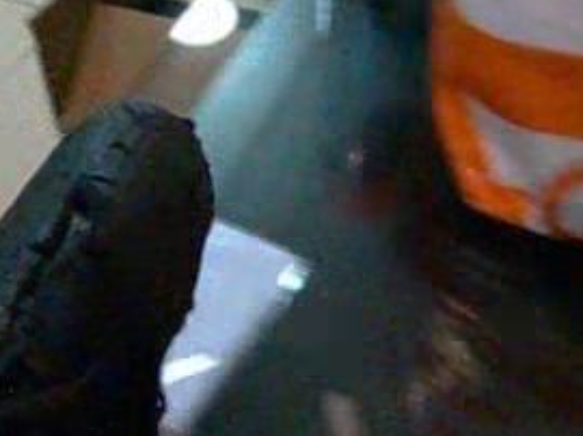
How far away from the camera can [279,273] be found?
337 millimetres

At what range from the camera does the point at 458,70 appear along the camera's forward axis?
0.314m

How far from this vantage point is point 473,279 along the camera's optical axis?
1.080ft

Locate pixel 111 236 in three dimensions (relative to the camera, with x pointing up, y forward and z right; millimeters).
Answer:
(-1, 78, -15)

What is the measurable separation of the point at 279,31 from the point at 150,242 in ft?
1.178

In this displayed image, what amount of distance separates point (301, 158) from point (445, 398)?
0.402 feet

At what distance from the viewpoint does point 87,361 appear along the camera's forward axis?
2.96 inches

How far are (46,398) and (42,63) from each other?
0.806 m

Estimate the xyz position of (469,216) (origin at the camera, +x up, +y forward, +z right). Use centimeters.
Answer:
(0.0, 34.8, 7.1)

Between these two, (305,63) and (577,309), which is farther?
(305,63)

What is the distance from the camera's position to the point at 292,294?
0.330 m

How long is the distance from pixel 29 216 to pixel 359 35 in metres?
0.362

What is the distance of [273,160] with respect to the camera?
0.375m

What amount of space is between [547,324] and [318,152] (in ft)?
0.399

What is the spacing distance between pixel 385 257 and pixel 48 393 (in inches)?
10.72

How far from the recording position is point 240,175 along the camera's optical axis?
37.0cm

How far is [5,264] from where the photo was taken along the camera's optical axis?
0.073 meters

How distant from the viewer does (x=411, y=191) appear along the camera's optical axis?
358 mm

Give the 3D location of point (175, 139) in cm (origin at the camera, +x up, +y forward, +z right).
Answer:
(0.8, 9.3, -1.2)
